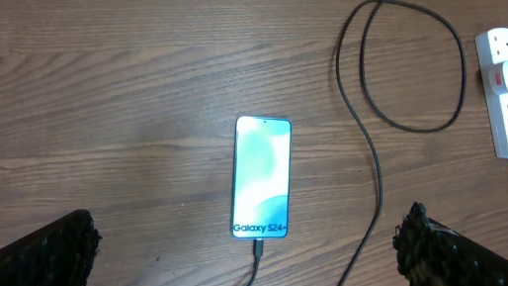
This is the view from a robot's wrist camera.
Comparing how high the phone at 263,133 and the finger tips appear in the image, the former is higher.
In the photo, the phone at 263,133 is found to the right of the gripper.
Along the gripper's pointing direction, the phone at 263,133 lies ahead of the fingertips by 307 mm.
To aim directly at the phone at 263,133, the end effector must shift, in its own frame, down.
